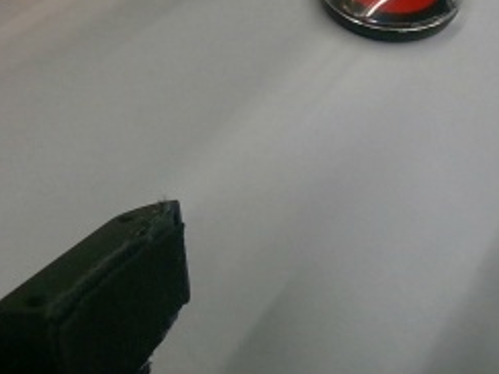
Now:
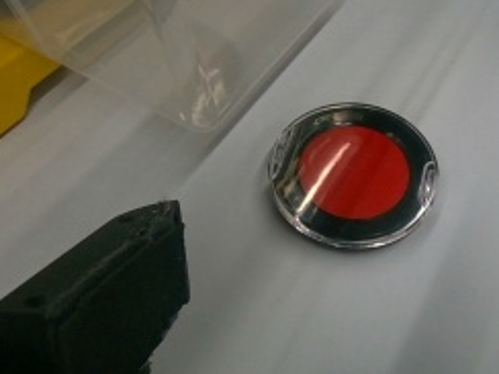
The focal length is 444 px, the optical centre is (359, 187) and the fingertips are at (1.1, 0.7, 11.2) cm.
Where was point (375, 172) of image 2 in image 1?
out of view
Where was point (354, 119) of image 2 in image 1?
out of view
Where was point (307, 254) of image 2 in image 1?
[345, 39]
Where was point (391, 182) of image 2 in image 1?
out of view
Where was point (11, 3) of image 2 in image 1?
out of view
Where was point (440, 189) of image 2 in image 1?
[467, 3]
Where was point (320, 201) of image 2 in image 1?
[361, 0]
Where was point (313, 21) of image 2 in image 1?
out of view
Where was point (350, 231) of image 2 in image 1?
[385, 19]
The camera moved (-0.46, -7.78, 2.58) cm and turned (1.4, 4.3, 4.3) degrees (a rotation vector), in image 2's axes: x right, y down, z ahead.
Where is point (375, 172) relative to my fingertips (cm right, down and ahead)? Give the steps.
In image 1: out of view, so can't triangulate
Depth by eye ≈ 16.6 cm
Right of the camera = (x − centre x) × depth / focal length = (375 − 359) × 16.6 / 444 = 0.6 cm
Down from the camera = (y − centre y) × depth / focal length = (172 − 187) × 16.6 / 444 = -0.6 cm
From the fingertips = (right, down, depth) − fingertips = (0.6, -0.6, 16.6) − (1.1, 0.7, 11.2) = (-0.5, -1.3, 5.4) cm
Between the fingers? no
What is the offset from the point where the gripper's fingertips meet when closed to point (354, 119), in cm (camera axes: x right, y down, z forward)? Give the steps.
In image 1: out of view, so can't triangulate
Depth by eye ≈ 17.7 cm
Right of the camera = (x − centre x) × depth / focal length = (354 − 359) × 17.7 / 444 = -0.2 cm
Down from the camera = (y − centre y) × depth / focal length = (119 − 187) × 17.7 / 444 = -2.7 cm
From the fingertips = (right, down, depth) − fingertips = (-0.2, -2.7, 17.7) − (1.1, 0.7, 11.2) = (-1.3, -3.4, 6.5) cm
Between the fingers? no
